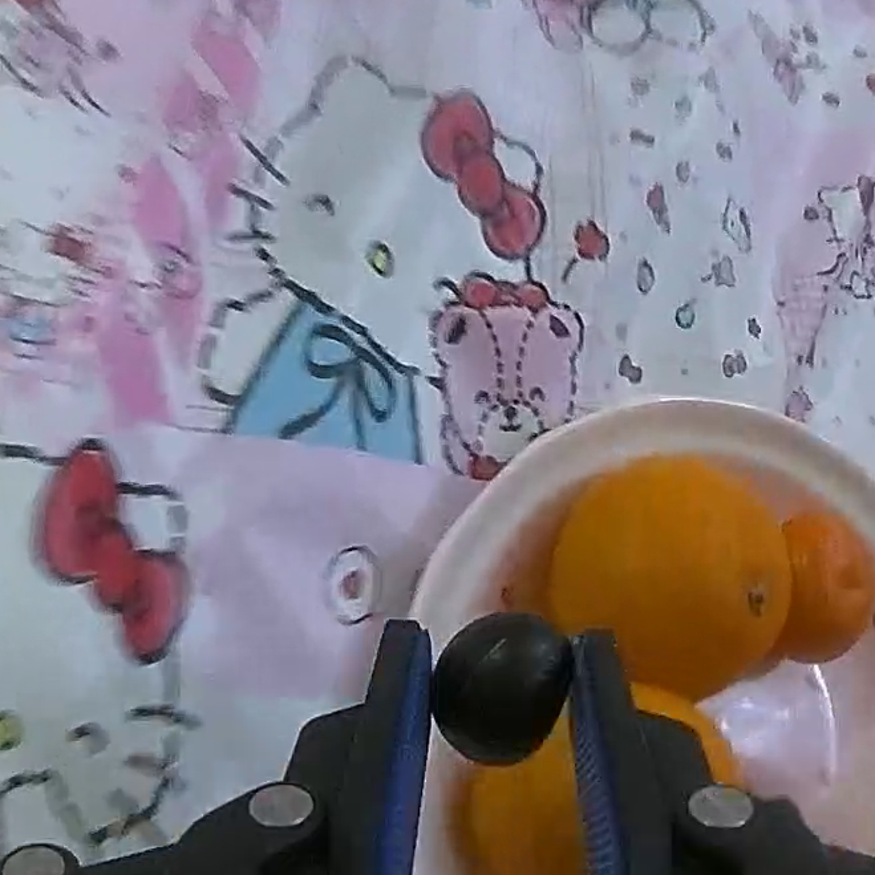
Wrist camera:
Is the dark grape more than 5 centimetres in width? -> no
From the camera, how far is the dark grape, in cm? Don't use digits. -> twelve centimetres
